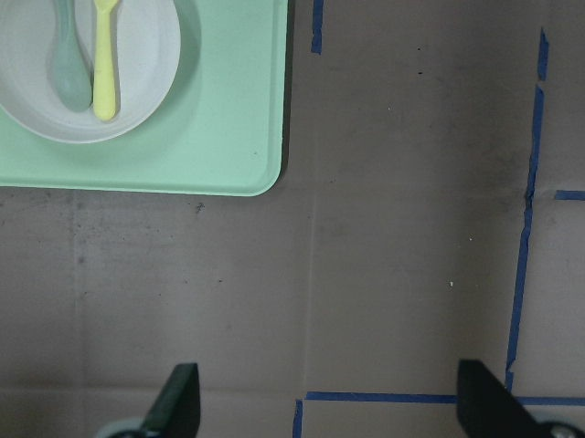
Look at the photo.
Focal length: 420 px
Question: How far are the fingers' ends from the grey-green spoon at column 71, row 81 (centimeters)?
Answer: Approx. 40.3 cm

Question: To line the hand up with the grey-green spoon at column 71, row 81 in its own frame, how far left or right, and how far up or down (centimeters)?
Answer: Left: 23.7 cm, up: 16.8 cm

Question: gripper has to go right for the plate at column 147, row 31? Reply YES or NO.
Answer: NO

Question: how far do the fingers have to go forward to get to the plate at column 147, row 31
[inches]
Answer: Approx. 11.1 in

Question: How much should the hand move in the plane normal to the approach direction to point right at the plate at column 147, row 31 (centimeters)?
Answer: Left: 16.0 cm, up: 21.7 cm

